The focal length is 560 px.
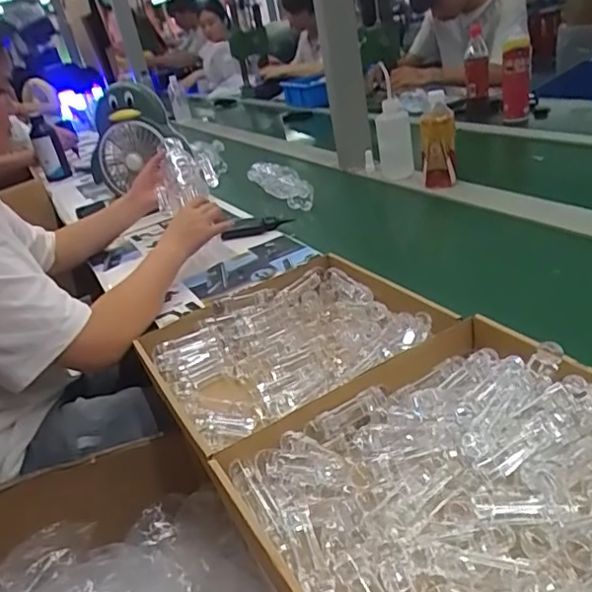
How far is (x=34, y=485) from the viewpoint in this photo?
28.78 inches

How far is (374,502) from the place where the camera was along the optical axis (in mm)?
432

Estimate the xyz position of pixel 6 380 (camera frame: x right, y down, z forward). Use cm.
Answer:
(-38.2, 11.1, 73.3)

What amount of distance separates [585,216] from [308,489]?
77.0 centimetres

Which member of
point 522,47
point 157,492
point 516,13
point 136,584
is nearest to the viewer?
point 136,584

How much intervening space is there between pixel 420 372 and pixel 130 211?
776 millimetres

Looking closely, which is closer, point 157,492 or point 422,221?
point 157,492

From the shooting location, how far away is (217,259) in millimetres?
1018

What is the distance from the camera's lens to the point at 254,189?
148.1 cm

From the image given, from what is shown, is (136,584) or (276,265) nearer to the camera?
(136,584)

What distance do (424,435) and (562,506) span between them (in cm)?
11.2

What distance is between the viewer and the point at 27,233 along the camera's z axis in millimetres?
1061

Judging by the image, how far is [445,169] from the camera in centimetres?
111.3

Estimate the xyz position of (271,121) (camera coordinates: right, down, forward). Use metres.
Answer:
(-0.096, -0.695, 2.218)

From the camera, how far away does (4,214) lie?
3.258 feet

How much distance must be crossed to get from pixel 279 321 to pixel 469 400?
0.308 metres

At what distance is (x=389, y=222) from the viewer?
119.6 cm

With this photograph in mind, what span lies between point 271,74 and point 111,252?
1892 millimetres

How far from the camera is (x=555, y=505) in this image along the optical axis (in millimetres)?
392

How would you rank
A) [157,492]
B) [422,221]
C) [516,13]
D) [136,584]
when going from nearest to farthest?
[136,584], [157,492], [422,221], [516,13]

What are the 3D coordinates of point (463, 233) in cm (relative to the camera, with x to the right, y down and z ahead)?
(35.3, -13.2, 117.3)

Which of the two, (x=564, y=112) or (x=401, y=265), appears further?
(x=564, y=112)

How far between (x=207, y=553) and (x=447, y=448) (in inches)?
13.63
